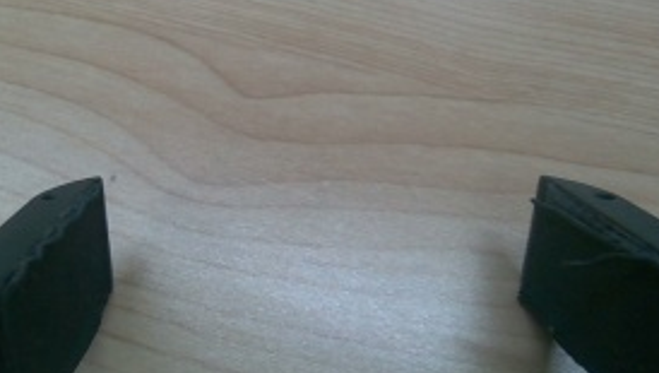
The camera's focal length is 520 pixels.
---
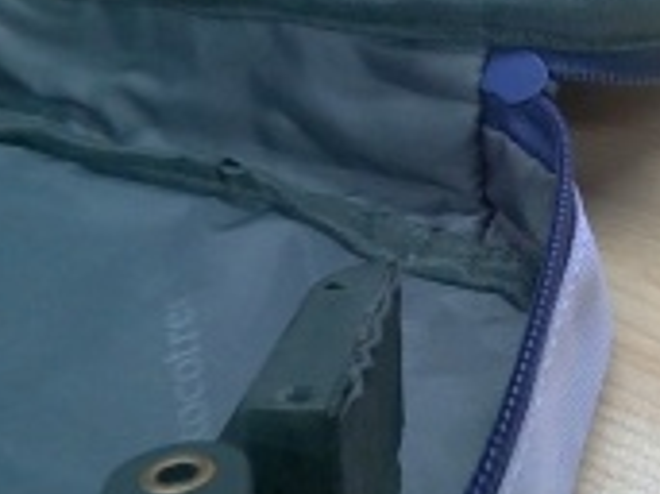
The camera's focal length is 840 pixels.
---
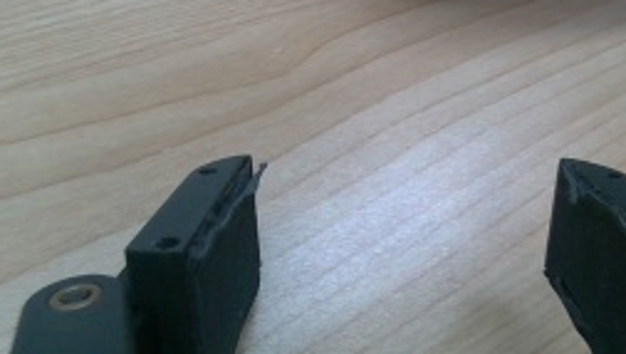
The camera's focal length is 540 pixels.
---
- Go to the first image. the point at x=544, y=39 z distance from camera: 14.0 cm
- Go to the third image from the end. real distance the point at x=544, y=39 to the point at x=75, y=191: 12.0 cm
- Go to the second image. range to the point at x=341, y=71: 18.1 cm
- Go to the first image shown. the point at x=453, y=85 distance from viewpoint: 13.1 cm
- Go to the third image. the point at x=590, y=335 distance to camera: 8.4 cm
